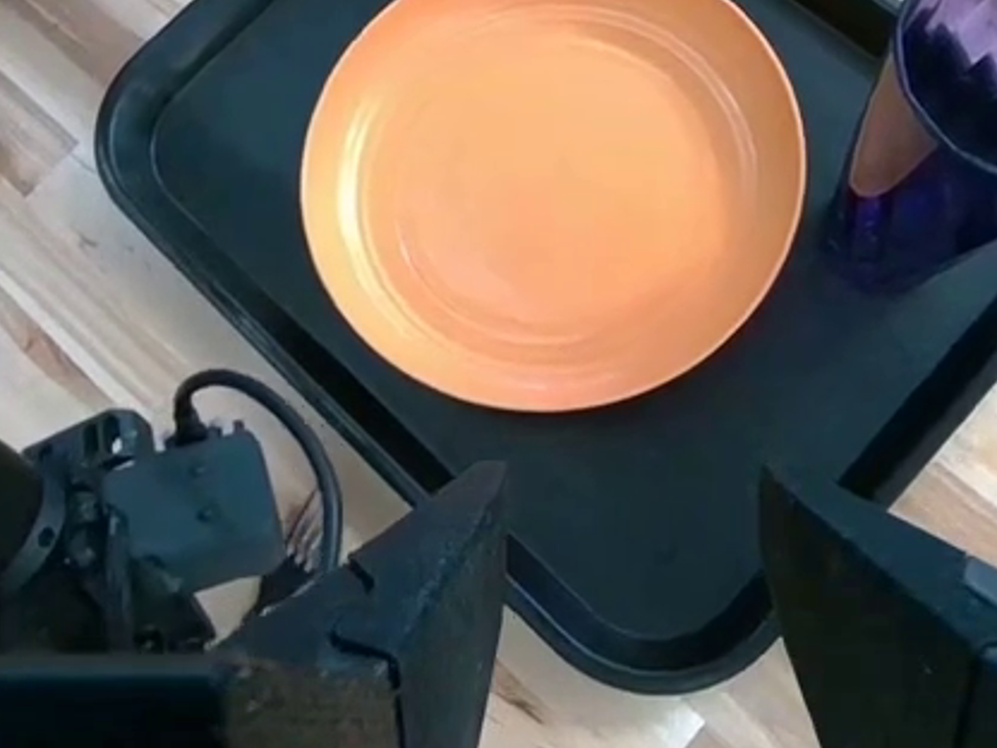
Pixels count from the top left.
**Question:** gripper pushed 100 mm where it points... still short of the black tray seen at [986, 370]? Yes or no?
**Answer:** Yes.

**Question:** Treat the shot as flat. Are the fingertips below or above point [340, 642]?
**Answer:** Above.

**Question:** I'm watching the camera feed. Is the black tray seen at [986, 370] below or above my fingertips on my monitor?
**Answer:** Above.

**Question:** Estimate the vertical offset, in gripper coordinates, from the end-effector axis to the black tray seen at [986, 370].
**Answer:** 75 mm down.

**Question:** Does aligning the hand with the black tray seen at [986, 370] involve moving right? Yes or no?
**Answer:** Yes.

